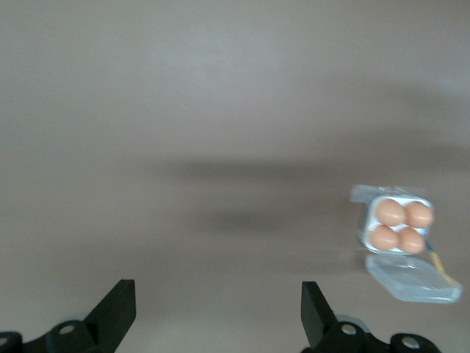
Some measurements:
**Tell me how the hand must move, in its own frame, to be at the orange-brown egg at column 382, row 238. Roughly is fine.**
24 centimeters to the right; 6 centimeters down; 29 centimeters forward

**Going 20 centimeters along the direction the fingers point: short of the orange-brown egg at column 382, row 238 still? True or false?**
true

